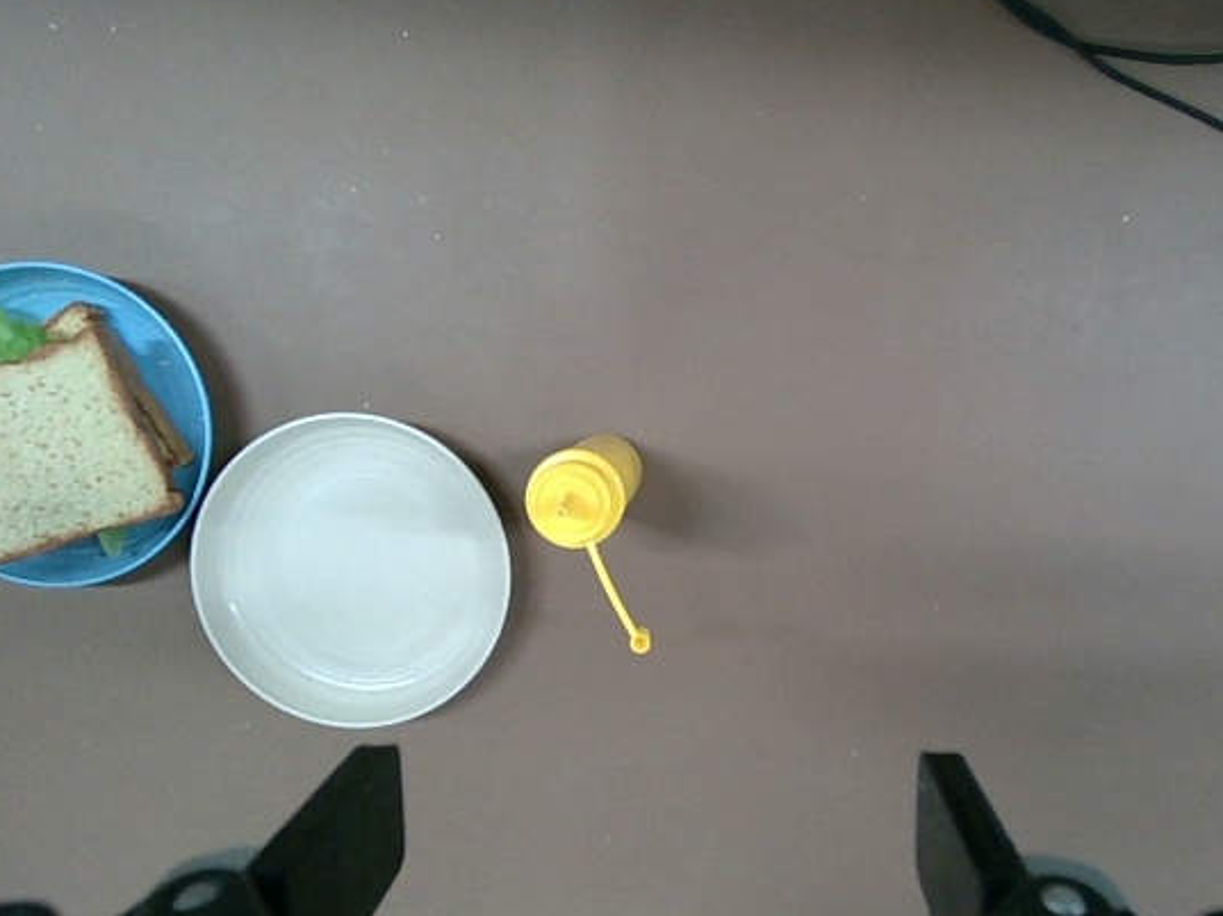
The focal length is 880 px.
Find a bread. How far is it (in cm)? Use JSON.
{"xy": [85, 459], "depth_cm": 51.2}
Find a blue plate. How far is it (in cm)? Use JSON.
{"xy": [33, 288], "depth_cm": 52.9}
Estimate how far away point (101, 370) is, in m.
0.514
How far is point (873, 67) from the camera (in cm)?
54.2
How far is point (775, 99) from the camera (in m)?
0.543
